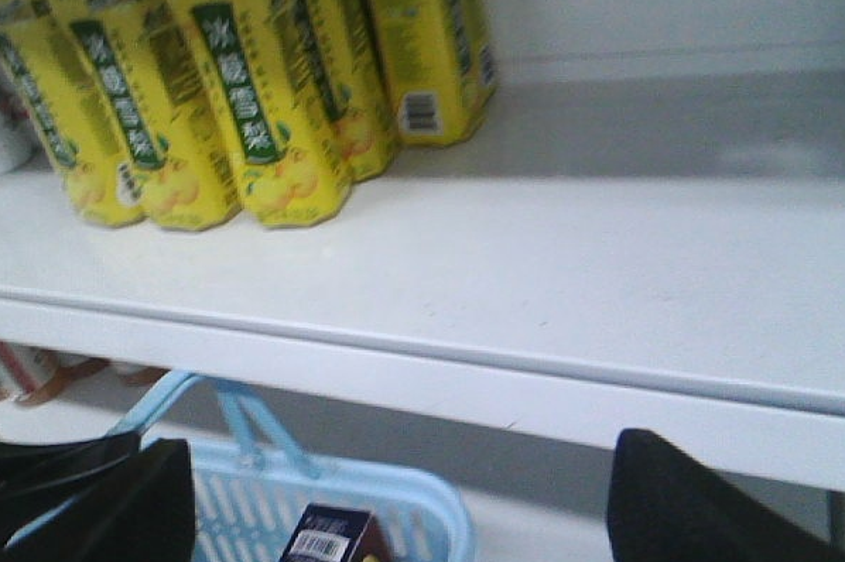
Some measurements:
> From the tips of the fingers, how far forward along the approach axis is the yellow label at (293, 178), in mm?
The yellow label at (293, 178) is 313 mm ahead.
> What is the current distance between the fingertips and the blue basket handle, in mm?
I estimate 316 mm.
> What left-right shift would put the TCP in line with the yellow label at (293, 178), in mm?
Close to 59 mm left.
